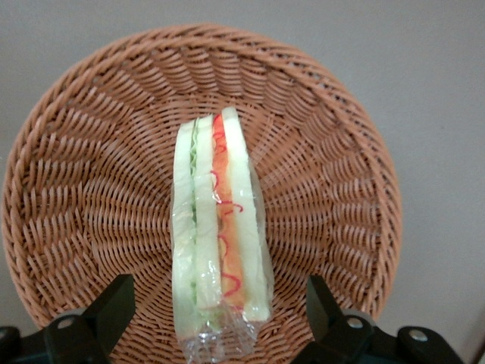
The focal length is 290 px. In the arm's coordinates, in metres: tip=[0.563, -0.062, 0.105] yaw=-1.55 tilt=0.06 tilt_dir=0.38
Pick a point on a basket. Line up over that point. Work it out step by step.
Basket: pixel (88, 178)
Spot straight below the gripper: (222, 280)
Gap right in the picture ≈ -0.125 m
Gap up in the picture ≈ 0.050 m
Picture right, in the arm's axes = (cos(yaw), sin(yaw)) = (cos(-1.55), sin(-1.55)) = (0.021, -1.000)
Picture up, in the arm's axes = (-sin(yaw), cos(yaw)) = (1.000, 0.021)
Move = gap right × picture right + gap up × picture up = -0.125 × (0.021, -1.000) + 0.050 × (1.000, 0.021) = (0.047, 0.126) m
Goal = tip + move = (0.563, -0.062) + (0.047, 0.126) = (0.610, 0.064) m
Length of the move = √(0.047² + 0.126²) = 0.134 m
Lined up before the move (within 0.02 m)? 0.134 ≥ 0.02, so no
